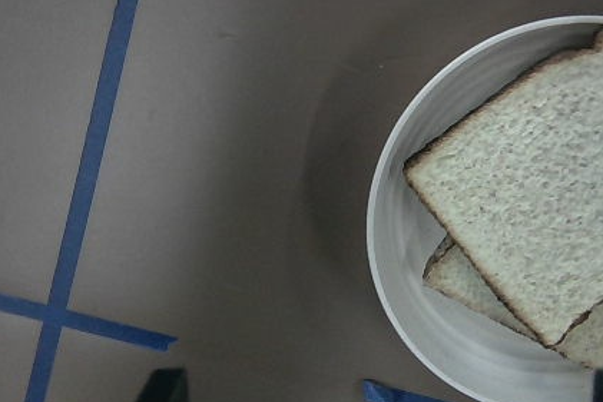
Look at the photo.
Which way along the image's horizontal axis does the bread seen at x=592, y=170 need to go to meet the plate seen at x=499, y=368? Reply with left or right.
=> left
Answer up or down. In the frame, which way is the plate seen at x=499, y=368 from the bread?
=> down
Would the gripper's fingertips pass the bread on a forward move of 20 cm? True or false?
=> True.
